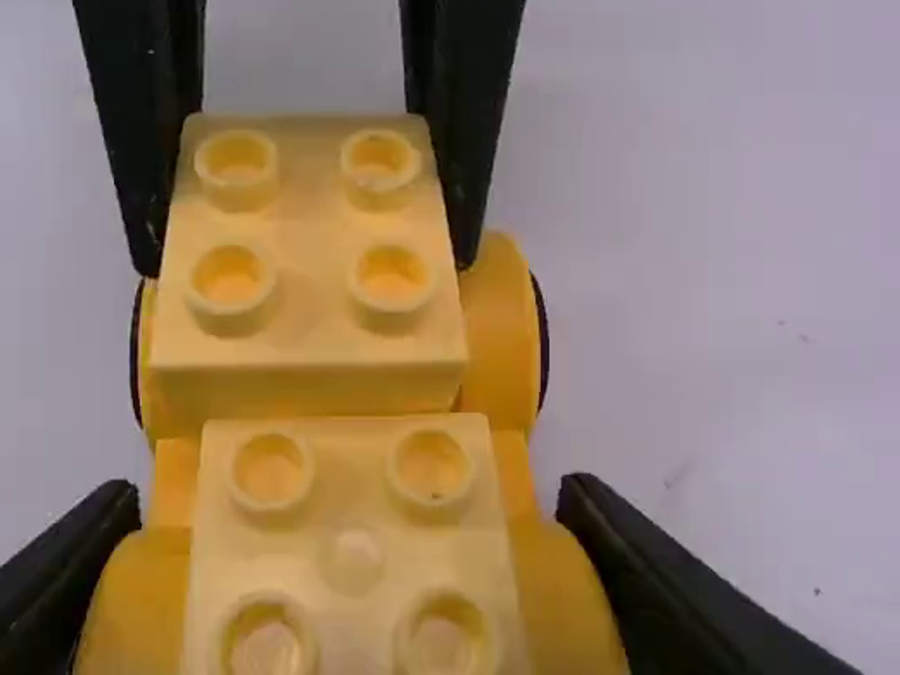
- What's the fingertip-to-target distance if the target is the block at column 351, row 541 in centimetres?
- 3.0cm
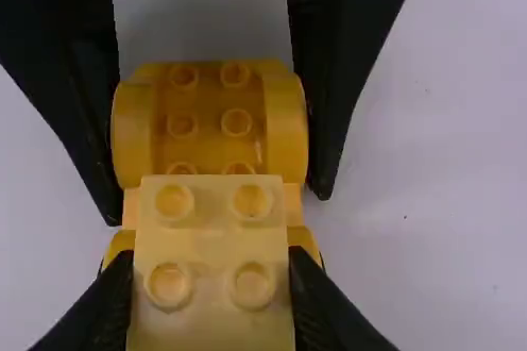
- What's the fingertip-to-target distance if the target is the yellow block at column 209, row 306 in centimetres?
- 1.3cm
